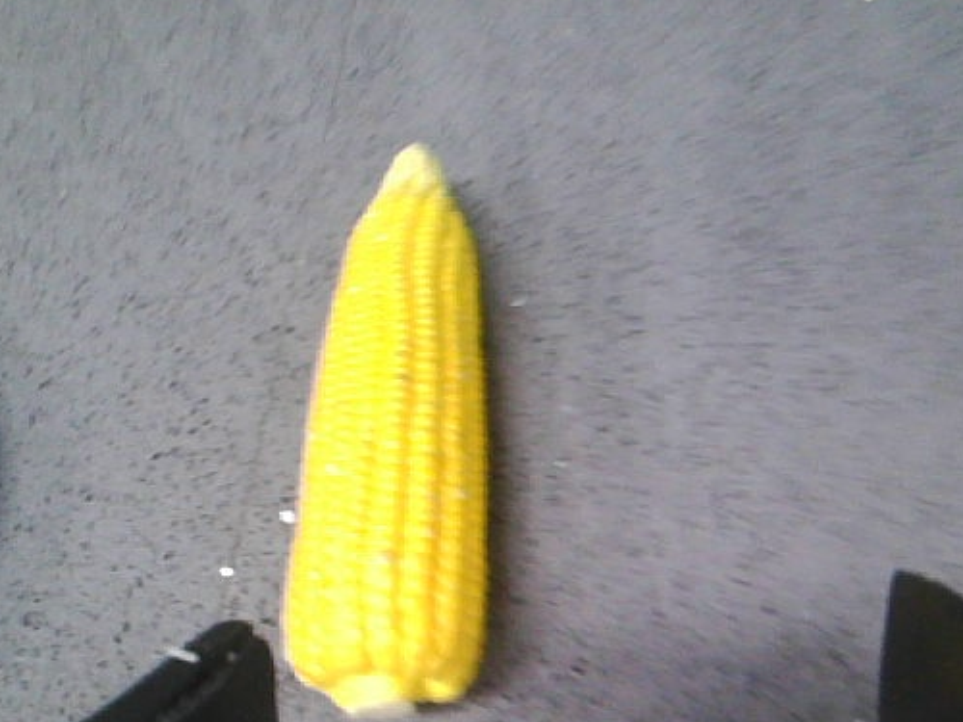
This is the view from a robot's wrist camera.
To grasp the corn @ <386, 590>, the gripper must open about 4.8 cm.
